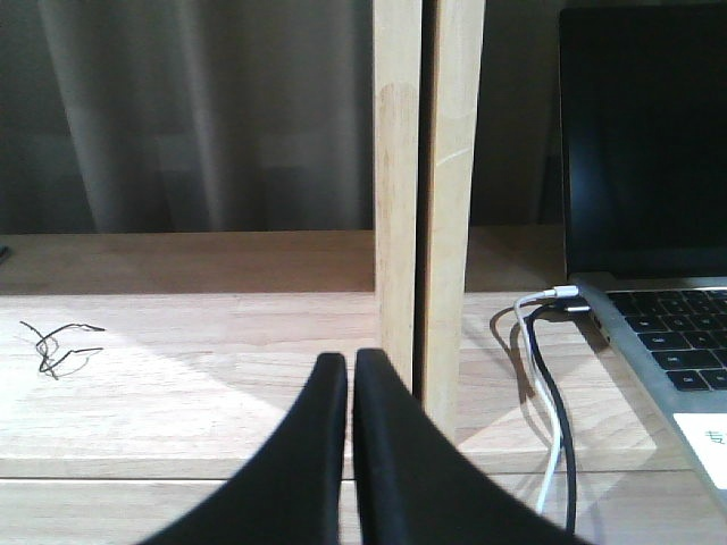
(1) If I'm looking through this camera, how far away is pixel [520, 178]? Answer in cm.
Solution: approximately 62.5 cm
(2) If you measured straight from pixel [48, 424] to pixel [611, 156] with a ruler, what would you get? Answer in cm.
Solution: approximately 44.7 cm
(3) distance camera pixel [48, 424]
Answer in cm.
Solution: approximately 33.9 cm
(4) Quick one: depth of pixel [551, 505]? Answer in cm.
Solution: approximately 32.4 cm
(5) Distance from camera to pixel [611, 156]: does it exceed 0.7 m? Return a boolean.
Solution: false
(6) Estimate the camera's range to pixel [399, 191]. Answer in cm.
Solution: approximately 24.4 cm
